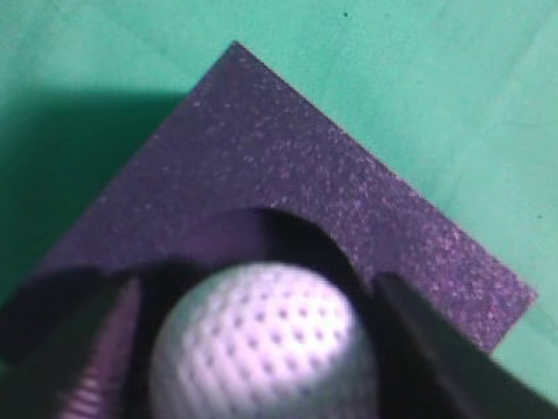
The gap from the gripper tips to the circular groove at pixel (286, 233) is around 1.0 cm.
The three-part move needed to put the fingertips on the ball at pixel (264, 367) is 0.2 cm right, 0.0 cm down and 2.5 cm back.
